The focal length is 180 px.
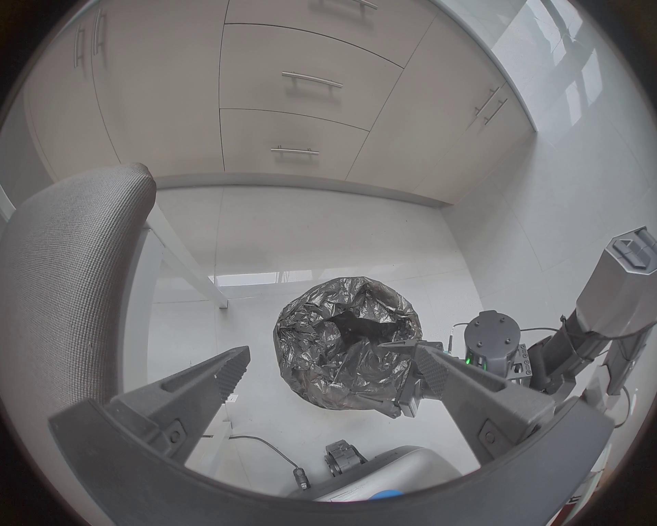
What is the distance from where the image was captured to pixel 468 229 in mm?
886

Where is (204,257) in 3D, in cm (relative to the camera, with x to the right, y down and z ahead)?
(-39.1, -2.1, 49.1)

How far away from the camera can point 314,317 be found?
0.274 m

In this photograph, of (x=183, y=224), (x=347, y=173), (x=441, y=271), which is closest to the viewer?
(x=183, y=224)

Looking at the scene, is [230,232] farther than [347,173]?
No

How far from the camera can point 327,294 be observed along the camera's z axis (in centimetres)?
29.4

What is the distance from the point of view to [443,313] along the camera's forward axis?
2.304 ft

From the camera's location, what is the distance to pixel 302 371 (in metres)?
0.240

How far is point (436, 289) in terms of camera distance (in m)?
0.745

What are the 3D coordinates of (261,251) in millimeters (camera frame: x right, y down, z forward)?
(-220, -39, 560)

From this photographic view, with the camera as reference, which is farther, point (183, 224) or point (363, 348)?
point (183, 224)

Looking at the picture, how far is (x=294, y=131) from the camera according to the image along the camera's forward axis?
0.445 meters

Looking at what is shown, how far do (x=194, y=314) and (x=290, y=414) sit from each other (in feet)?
1.251

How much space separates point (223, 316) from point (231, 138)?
20.34 inches

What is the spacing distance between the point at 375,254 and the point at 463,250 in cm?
68.4

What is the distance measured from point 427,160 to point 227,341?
3.156 feet

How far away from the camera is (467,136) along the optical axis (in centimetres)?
49.4

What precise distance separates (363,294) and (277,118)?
510 millimetres

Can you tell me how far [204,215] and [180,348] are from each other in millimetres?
441

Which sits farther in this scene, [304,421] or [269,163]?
[269,163]

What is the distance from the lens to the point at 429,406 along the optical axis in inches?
19.62

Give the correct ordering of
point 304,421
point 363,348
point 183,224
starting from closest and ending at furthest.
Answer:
1. point 363,348
2. point 304,421
3. point 183,224

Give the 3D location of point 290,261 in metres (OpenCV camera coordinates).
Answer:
(-0.127, -0.006, 0.578)
